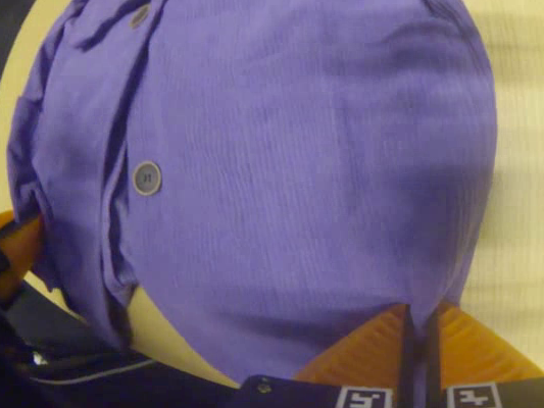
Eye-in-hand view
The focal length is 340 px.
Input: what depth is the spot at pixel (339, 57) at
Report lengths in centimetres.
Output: Close to 13.4 centimetres.
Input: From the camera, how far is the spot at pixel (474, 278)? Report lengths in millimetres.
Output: The depth is 121 millimetres.
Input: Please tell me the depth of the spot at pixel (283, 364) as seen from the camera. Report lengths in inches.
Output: About 6.3 inches from the camera.
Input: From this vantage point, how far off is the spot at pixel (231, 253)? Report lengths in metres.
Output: It's roughly 0.162 metres from the lens.
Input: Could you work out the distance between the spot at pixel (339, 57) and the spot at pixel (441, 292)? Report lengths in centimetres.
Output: It's about 12.8 centimetres.
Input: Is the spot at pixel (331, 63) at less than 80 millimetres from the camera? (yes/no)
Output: No
